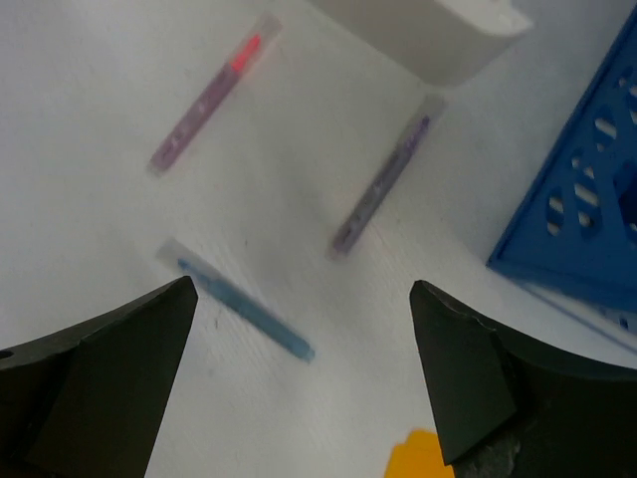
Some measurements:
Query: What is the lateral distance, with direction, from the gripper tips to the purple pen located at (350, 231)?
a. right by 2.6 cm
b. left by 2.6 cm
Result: a
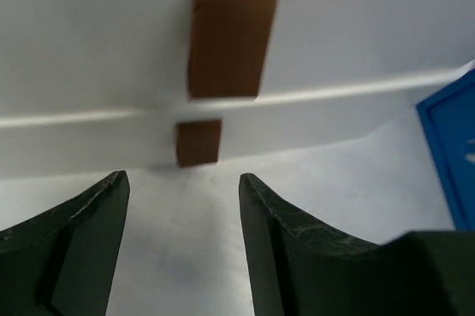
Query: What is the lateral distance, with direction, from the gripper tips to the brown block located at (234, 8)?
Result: Right by 1.5 cm
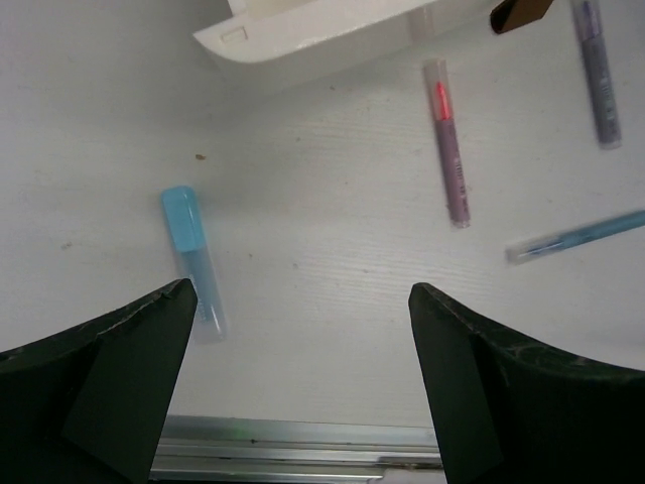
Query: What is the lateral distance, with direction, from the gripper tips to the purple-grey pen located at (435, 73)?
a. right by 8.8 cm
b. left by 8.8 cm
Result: a
